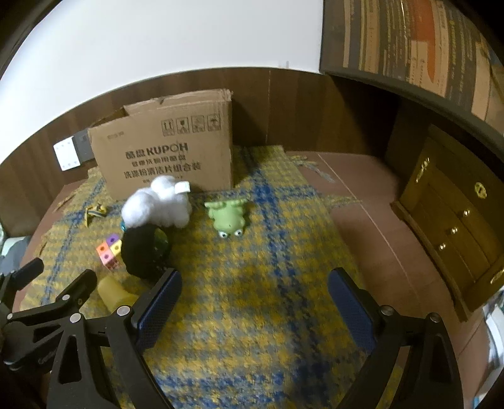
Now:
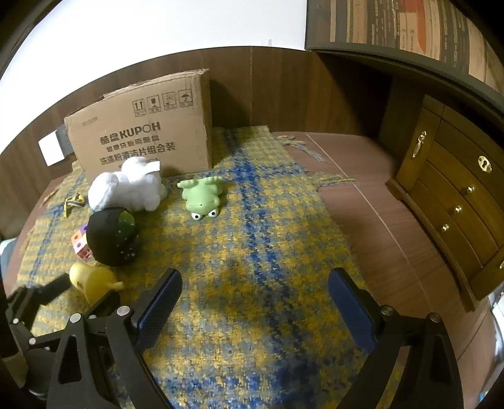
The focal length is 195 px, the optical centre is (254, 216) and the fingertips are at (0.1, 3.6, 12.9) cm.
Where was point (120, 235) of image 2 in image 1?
[156, 252]
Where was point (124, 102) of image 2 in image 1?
[153, 121]
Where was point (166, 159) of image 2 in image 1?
[191, 178]
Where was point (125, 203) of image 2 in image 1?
[156, 220]
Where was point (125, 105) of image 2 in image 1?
[154, 124]
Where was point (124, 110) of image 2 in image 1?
[152, 128]
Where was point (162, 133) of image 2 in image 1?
[188, 154]
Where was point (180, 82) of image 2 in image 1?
[209, 107]
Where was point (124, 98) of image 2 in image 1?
[153, 117]
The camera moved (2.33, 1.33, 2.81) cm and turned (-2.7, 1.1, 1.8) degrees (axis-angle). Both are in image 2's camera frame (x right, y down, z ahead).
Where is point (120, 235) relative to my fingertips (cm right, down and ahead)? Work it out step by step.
Same point in image 1: (156, 252)
Lens distortion: too large to triangulate
Depth ≈ 14.9 cm
Right of the camera ≈ -12.4 cm
Down from the camera ≈ 1.8 cm
From the fingertips = (right, down, depth) − fingertips = (-12.4, 1.8, 14.9) − (0.1, 3.6, 12.9) = (-12.5, -1.8, 2.0) cm
Between the fingers? no
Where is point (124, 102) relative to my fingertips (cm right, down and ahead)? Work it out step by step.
Same point in image 1: (153, 121)
Lens distortion: too large to triangulate
Depth ≈ 17.8 cm
Right of the camera ≈ -16.8 cm
Down from the camera ≈ -14.8 cm
From the fingertips = (right, down, depth) − fingertips = (-16.8, -14.8, 17.8) − (0.1, 3.6, 12.9) = (-16.9, -18.4, 4.9) cm
Between the fingers? no
